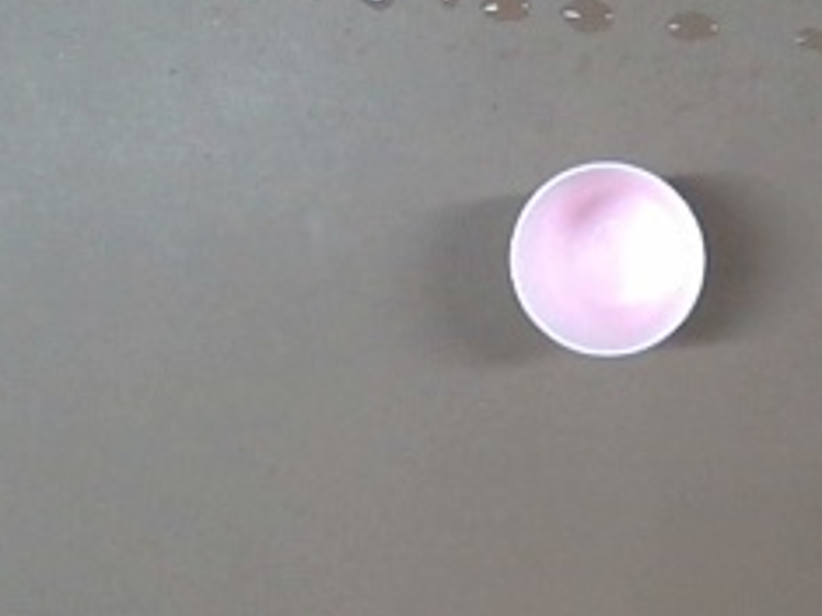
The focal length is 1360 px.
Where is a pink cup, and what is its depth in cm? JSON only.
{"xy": [610, 257], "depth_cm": 60.6}
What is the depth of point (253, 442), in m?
0.637
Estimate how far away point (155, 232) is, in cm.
62.0
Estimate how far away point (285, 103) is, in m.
0.609
